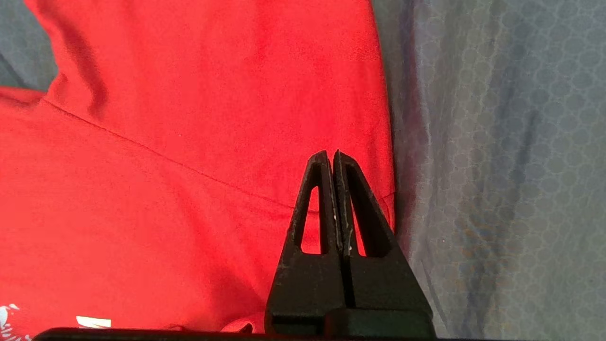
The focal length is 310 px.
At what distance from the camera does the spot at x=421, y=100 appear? Approximately 0.143 m.
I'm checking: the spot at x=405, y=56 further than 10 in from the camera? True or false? False
